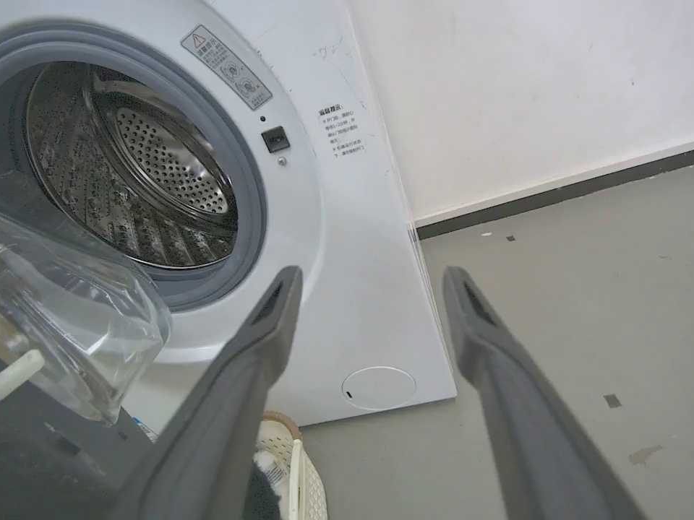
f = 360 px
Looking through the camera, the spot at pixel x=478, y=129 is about 79.3 centimetres away.
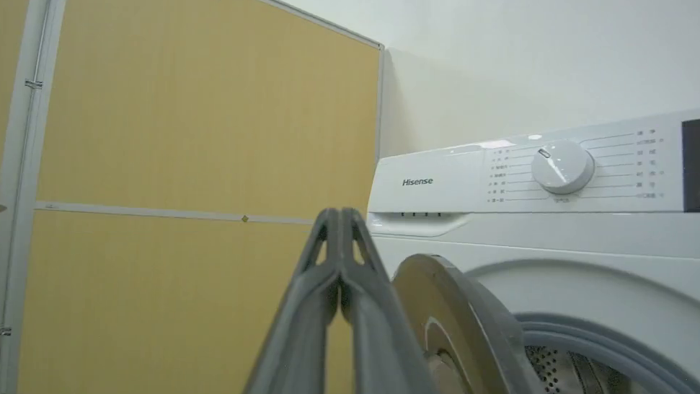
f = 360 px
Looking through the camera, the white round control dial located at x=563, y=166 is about 36.4 centimetres away.
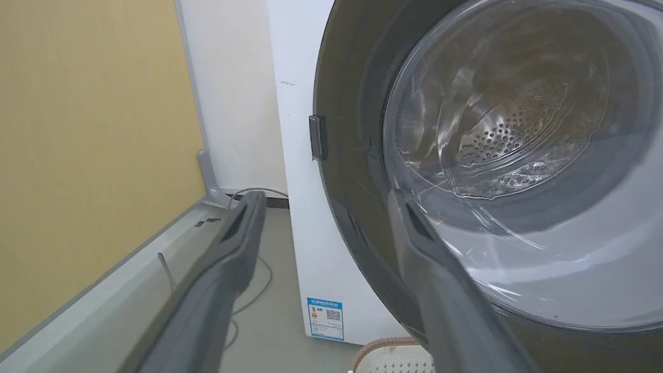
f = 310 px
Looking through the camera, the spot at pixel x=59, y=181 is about 66.5 centimetres away.
